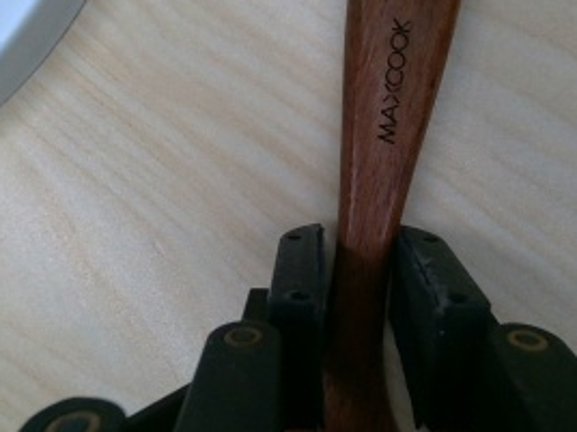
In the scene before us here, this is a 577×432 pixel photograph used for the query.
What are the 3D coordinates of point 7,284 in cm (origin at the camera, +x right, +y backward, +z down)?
(-6.9, -11.7, 1.7)

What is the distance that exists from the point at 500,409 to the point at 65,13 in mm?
119

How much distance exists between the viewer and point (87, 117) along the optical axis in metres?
0.12

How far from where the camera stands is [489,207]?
0.11 meters

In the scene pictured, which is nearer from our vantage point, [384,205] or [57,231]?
[384,205]

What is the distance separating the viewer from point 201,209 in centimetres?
11.3

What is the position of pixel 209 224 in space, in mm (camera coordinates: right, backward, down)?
(-19, -113, 2)

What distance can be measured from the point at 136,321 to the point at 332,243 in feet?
0.17

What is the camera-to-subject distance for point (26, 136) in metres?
0.12

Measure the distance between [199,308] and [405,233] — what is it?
5.5 centimetres

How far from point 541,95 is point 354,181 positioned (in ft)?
0.19

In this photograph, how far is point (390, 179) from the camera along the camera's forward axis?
0.08m

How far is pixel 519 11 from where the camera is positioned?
107 millimetres

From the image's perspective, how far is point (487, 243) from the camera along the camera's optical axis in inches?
4.28

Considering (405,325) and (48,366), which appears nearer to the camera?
(405,325)

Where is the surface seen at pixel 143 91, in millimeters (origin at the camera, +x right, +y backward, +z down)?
(-34, -114, -30)

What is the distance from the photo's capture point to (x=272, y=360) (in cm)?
6.2

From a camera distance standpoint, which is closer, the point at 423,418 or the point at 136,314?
the point at 423,418

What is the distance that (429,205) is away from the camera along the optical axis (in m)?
0.11

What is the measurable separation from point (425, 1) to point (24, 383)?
0.12m

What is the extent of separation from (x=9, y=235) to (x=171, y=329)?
0.05 metres
